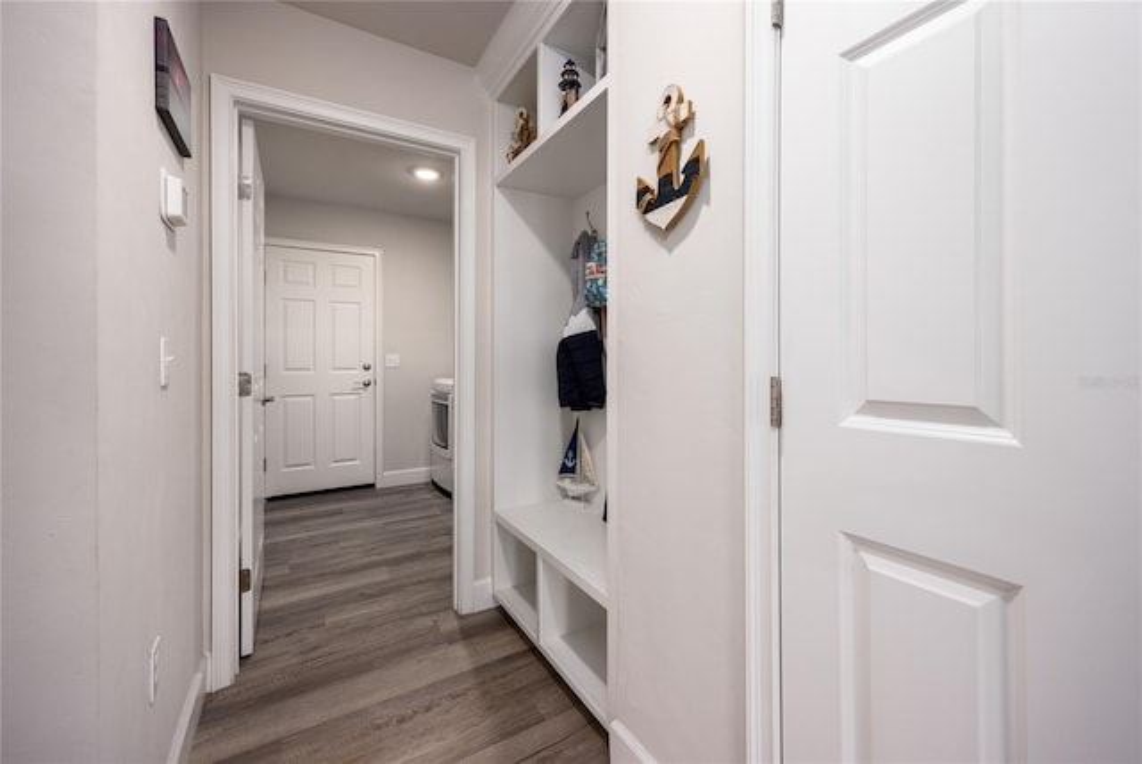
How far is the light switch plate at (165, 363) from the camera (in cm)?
117.1
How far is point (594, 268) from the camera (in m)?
1.962
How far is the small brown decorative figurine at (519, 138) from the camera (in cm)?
196.7
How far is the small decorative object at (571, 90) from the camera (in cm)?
167.3
